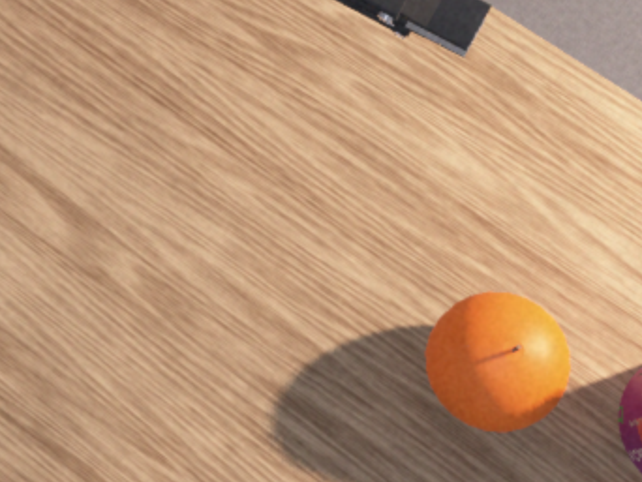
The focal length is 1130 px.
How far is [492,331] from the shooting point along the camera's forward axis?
0.601 metres

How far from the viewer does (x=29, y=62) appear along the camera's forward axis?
0.686 meters

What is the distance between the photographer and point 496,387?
0.596 meters

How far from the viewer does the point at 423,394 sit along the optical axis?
2.156 ft
